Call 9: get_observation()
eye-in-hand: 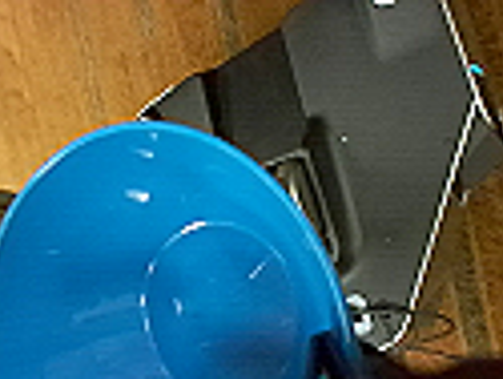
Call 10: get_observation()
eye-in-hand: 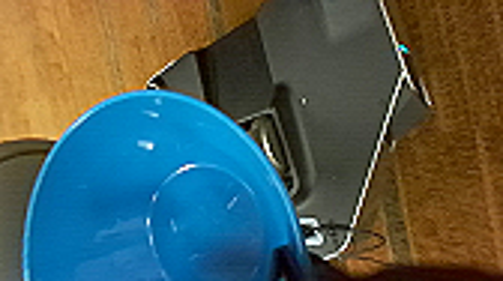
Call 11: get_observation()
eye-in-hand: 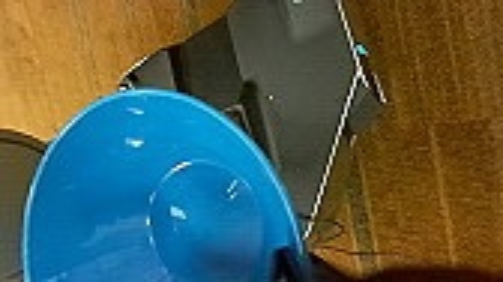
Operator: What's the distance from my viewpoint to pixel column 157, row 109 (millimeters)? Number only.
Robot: 158
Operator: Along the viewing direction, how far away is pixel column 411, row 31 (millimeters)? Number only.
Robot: 665
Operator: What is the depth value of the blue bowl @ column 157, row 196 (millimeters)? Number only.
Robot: 208
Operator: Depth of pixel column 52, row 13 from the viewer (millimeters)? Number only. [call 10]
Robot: 1479
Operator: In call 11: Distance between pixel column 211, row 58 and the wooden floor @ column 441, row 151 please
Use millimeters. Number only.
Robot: 621
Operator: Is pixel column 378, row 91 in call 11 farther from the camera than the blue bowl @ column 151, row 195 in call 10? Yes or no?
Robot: yes
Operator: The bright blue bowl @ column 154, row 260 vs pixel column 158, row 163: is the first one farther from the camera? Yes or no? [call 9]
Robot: yes
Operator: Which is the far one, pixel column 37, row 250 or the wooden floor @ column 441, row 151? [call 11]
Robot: wooden floor @ column 441, row 151
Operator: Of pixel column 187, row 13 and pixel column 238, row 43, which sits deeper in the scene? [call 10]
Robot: pixel column 187, row 13
